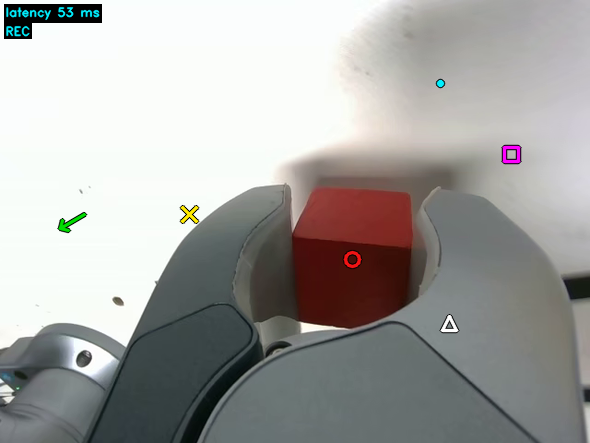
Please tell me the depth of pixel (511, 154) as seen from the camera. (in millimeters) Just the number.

150

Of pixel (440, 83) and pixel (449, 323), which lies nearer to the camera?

pixel (449, 323)

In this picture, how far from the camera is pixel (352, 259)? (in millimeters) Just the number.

119

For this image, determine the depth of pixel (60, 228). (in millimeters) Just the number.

226

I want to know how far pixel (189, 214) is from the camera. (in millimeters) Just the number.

200

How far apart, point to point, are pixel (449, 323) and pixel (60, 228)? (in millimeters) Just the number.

239

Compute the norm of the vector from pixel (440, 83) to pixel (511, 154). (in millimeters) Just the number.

44

